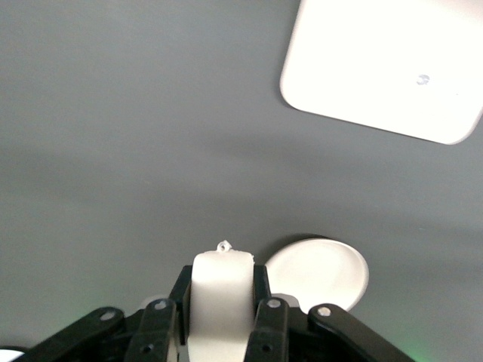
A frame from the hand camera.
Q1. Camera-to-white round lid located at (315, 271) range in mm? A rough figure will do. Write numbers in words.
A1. five hundred thirty-six millimetres

